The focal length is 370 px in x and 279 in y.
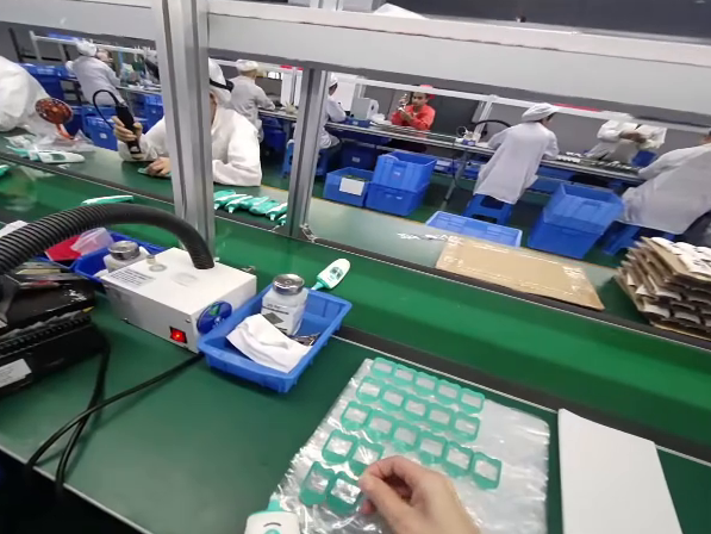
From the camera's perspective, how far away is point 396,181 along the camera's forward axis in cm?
322.6

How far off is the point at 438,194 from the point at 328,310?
3.977 metres

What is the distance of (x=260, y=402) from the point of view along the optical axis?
0.432 m

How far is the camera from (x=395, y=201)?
341.1 centimetres

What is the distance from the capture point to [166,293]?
0.459 metres

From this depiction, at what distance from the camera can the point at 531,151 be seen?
3.260m

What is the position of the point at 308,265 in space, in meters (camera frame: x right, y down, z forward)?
(-0.125, -0.005, 0.961)

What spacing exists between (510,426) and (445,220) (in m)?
1.604

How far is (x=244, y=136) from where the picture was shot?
1309mm

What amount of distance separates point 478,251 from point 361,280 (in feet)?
1.379

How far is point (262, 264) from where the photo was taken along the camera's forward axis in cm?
111.0

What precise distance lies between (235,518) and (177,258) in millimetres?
416

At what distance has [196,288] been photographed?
1.565 feet

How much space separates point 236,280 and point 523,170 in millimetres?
3384

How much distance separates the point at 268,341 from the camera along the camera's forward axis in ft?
1.657

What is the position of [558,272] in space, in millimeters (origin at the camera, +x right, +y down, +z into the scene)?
(514, 20, 986)

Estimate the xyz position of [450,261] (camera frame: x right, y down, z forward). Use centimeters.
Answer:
(22.1, -1.4, 89.8)
